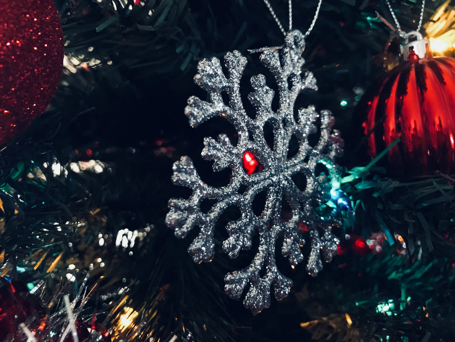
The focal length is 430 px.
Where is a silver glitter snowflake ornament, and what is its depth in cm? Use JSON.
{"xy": [263, 178], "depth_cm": 15.6}
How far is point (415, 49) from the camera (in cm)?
17.3
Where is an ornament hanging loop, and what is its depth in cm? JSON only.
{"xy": [415, 45], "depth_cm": 17.4}
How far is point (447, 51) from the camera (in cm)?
21.6
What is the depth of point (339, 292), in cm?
17.2
